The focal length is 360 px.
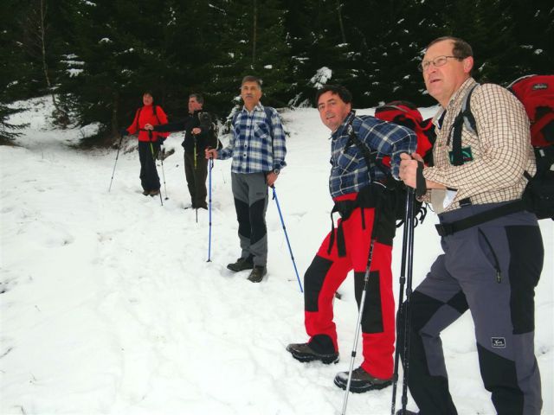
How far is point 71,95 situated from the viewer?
672 inches

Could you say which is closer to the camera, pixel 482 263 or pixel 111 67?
pixel 482 263

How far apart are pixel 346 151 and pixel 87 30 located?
17.2m

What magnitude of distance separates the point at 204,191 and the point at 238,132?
366 centimetres

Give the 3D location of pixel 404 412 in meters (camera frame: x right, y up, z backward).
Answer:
(0.81, -1.31, -2.30)

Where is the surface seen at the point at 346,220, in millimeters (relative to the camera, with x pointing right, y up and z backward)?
(617, -119, -3191)

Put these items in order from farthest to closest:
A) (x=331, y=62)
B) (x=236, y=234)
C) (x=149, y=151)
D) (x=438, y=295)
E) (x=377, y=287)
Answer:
(x=331, y=62) → (x=149, y=151) → (x=236, y=234) → (x=377, y=287) → (x=438, y=295)

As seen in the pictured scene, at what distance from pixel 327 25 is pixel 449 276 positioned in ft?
61.9

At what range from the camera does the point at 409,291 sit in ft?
7.94

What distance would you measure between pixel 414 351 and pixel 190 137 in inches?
284

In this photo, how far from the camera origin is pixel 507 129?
180 cm

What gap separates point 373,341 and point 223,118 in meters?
14.7

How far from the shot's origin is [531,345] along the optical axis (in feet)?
6.22

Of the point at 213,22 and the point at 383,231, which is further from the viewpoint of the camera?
the point at 213,22

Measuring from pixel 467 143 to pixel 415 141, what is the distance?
2.28ft

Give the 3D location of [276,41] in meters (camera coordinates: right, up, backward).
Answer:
(-0.02, 6.91, -15.04)

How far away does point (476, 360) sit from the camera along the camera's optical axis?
132 inches

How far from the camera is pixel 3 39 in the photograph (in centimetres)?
1505

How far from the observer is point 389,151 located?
2779 mm

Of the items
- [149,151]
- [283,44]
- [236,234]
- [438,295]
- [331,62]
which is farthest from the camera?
[331,62]

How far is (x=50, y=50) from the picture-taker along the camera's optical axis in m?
23.4

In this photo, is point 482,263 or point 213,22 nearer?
point 482,263

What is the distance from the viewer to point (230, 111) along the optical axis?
15.6 m
